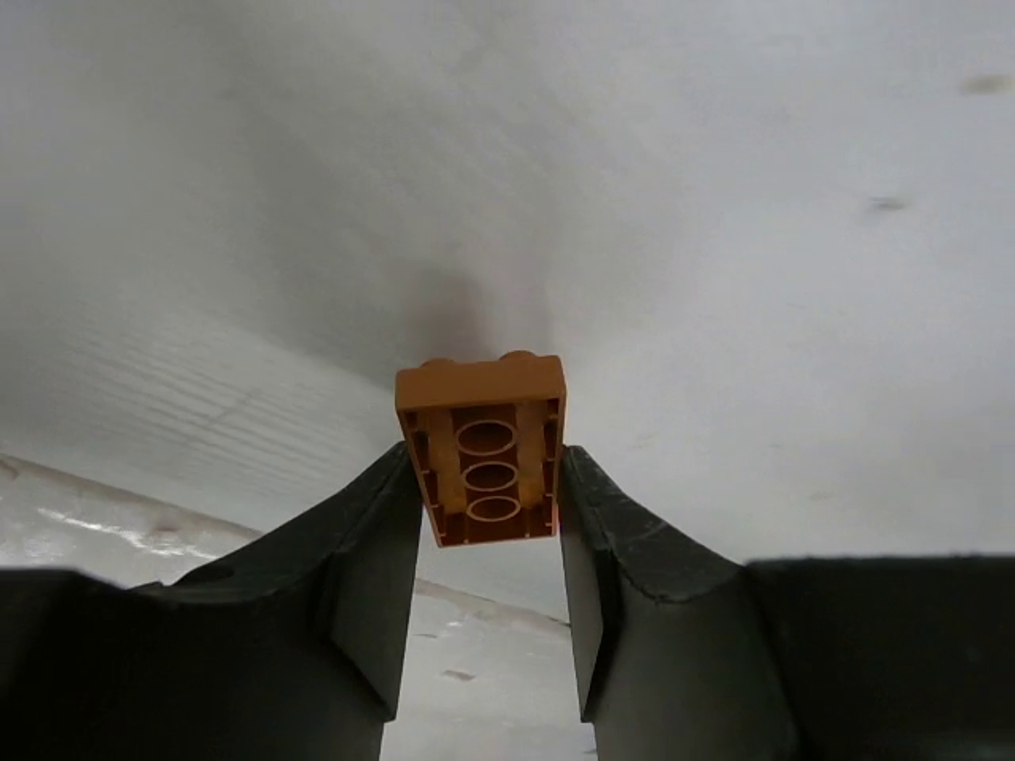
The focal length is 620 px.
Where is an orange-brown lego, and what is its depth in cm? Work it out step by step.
Position in the image: (481, 420)
Endpoints: (411, 456), (562, 441)
Apparent span = √((562 − 411)² + (456 − 441)²) = 152 px
Actual span ≈ 3.2 cm
Distance = focal length × actual span / apparent span = 620 × 3.2 / 152 = 13.1 cm
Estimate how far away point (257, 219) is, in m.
0.12
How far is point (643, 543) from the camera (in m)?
0.09
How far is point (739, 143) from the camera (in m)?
0.12
